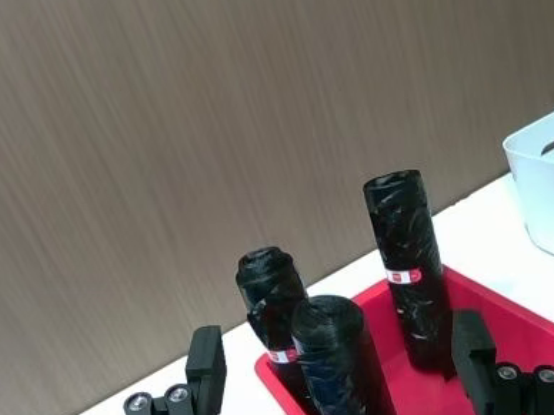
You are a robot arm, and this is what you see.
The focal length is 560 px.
The surface at (119, 255) is how far from the camera, in m? No need to be exact. -> The distance from the camera to the surface at (119, 255) comes out to 0.56 m.
Tell me the distance from the camera to the surface at (183, 140). Report lengths in m. No need to be exact. -> From the lens, the surface at (183, 140) is about 0.55 m away.
What's nearer the camera in this picture, the surface at (253, 191) or the surface at (139, 10)? -> Weighing the surface at (253, 191) against the surface at (139, 10) for camera distance, the nearer is the surface at (139, 10).
